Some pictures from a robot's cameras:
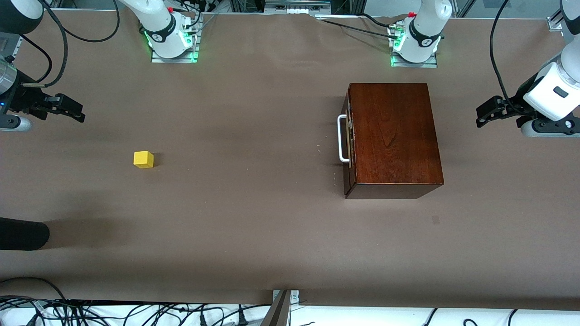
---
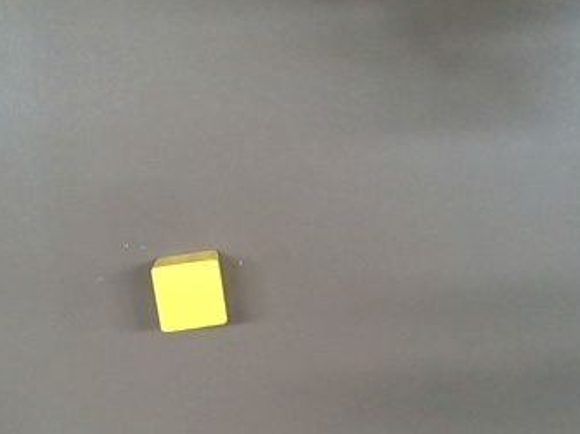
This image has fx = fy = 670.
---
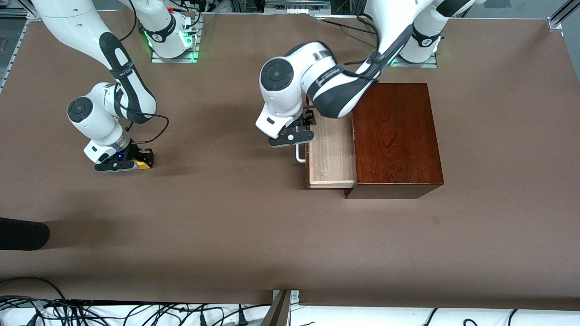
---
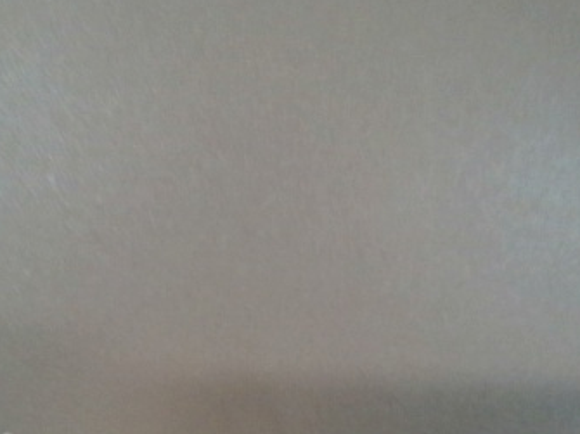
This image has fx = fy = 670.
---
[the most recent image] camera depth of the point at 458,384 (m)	0.163
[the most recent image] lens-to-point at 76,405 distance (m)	0.153
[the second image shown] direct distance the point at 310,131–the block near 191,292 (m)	0.156
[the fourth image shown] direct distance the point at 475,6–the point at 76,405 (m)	0.136
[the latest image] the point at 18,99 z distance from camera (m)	0.157
